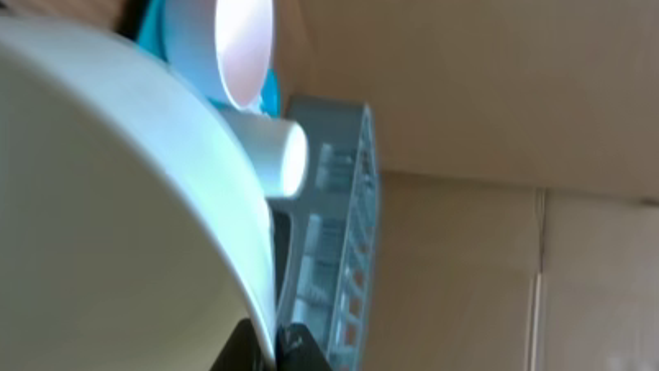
| point <527, 0> observed depth | 26.5 in |
| point <372, 86> depth estimate | 36.2 in |
| depth reading for point <295, 115> | 28.3 in |
